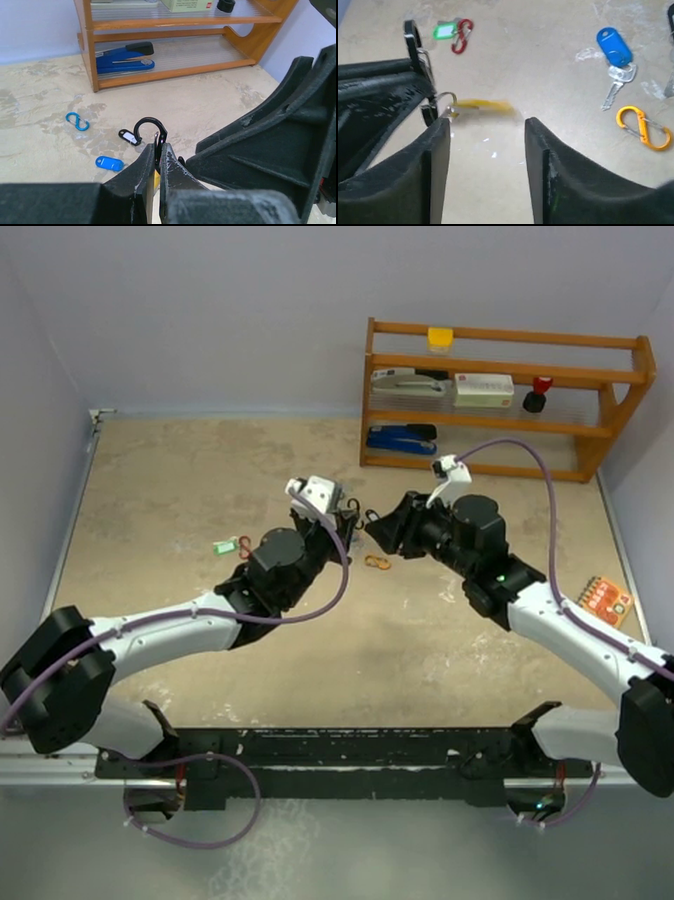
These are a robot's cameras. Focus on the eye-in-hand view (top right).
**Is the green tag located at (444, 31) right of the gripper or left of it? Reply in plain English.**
In this image, the green tag located at (444, 31) sits on the gripper's left.

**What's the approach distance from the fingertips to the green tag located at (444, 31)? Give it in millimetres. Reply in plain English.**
For the fingertips to be even with the green tag located at (444, 31), the arm must advance 284 mm.

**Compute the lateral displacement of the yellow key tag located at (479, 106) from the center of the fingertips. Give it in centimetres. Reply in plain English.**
With respect to the gripper tips, the lateral displacement of the yellow key tag located at (479, 106) is 1.1 cm left.

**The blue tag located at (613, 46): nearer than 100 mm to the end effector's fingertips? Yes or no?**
No.

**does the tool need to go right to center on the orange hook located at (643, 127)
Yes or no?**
Yes.

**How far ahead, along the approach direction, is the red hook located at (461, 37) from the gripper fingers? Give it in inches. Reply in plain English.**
To be level with the red hook located at (461, 37), the gripper must still advance 10.1 in.

